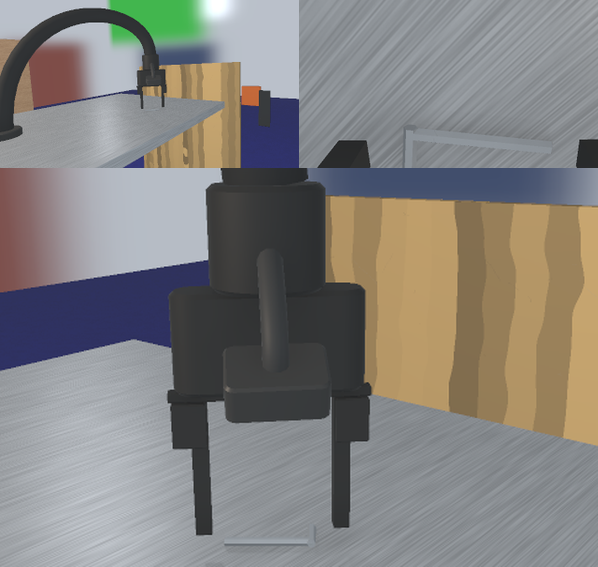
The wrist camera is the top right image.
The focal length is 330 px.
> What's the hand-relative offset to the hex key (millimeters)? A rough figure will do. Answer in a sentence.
The three-part move needed to put the fingertips on the hex key is 4 mm left, 1 mm up and 7 mm forward.
